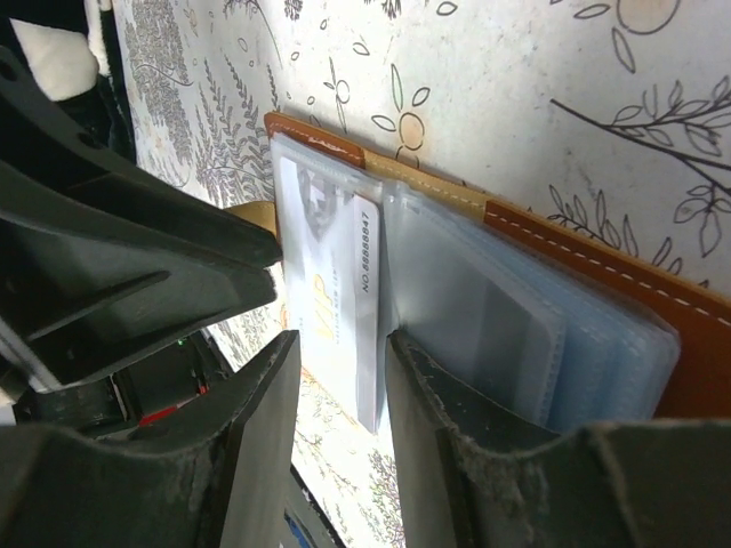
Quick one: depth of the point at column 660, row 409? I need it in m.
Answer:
It's roughly 0.083m from the lens.
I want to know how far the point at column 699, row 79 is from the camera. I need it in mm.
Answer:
Around 69mm.
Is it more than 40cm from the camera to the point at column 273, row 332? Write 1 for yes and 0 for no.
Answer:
0
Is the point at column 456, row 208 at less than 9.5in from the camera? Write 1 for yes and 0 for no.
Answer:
1
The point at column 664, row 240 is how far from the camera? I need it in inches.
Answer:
Looks like 3.1in.
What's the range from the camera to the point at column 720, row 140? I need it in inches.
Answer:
It's 2.7in away.
